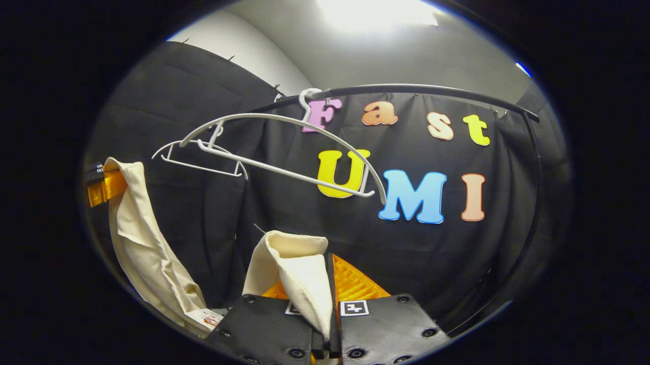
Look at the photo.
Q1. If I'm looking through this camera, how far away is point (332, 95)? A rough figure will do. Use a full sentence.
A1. In this image, the depth of point (332, 95) is roughly 0.24 m.

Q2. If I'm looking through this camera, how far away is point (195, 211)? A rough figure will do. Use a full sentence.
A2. In this image, the depth of point (195, 211) is roughly 0.67 m.

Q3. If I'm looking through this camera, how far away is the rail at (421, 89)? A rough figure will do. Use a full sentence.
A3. In this image, the depth of the rail at (421, 89) is roughly 0.18 m.

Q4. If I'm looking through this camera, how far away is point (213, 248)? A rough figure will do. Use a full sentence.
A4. In this image, the depth of point (213, 248) is roughly 0.75 m.

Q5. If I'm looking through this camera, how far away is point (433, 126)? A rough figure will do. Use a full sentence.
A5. In this image, the depth of point (433, 126) is roughly 0.77 m.

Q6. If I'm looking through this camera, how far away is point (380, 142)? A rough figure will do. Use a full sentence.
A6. In this image, the depth of point (380, 142) is roughly 0.87 m.

